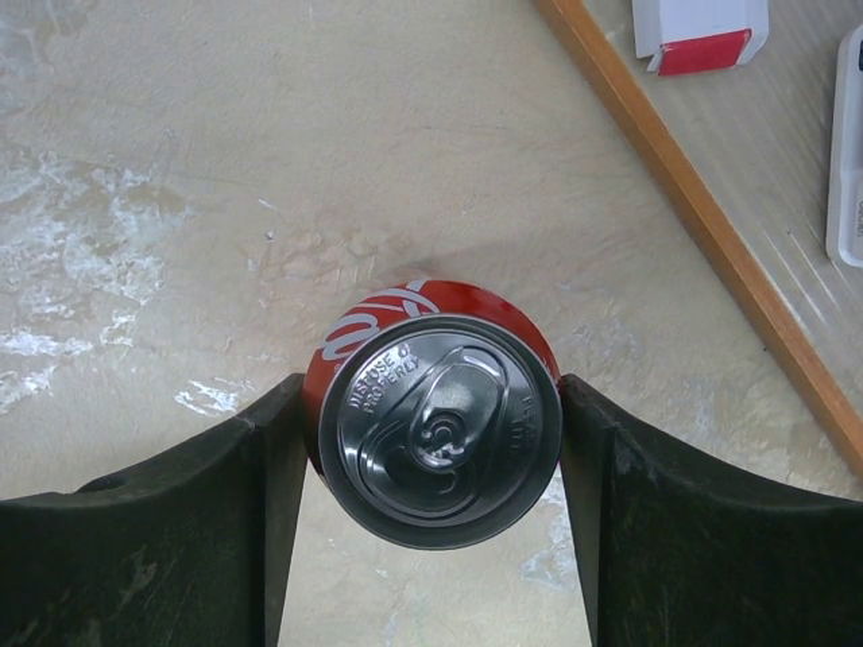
breadth of the red cola can near [429, 387]: 5.5 centimetres.
the red cola can near [429, 387] z distance from camera: 11.5 centimetres.
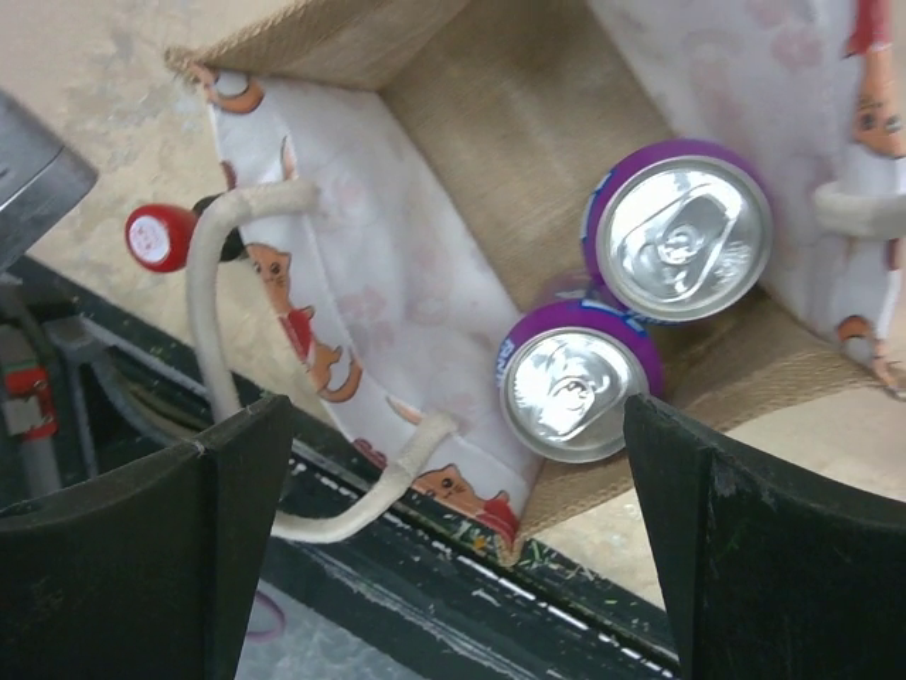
breadth of the can near [677, 223]: 6.1 centimetres.
the can near [677, 223] z distance from camera: 18.2 centimetres.
